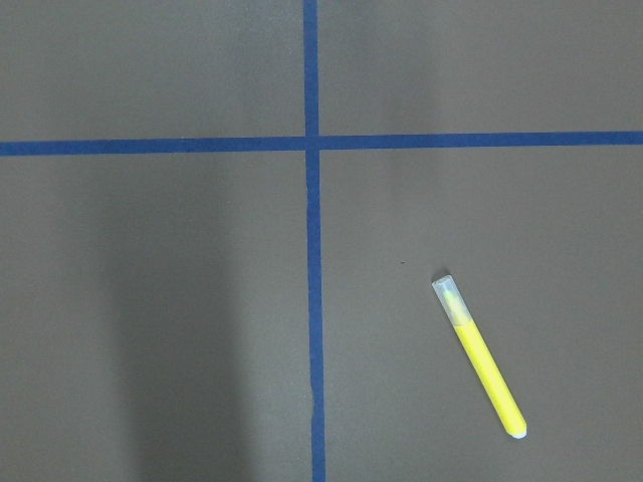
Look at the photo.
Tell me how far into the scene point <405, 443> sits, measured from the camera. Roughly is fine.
35 centimeters
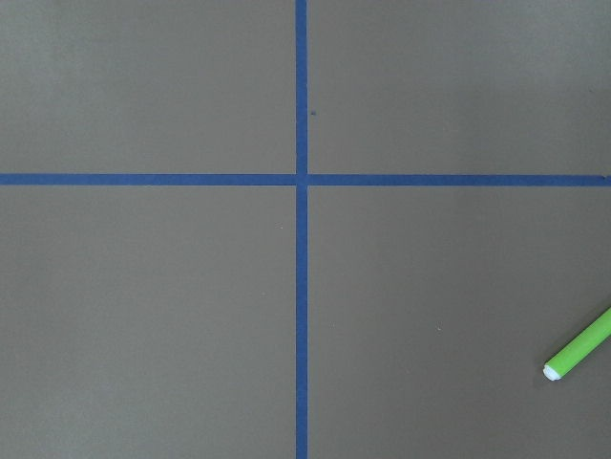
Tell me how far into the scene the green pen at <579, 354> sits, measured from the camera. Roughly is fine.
39 centimeters
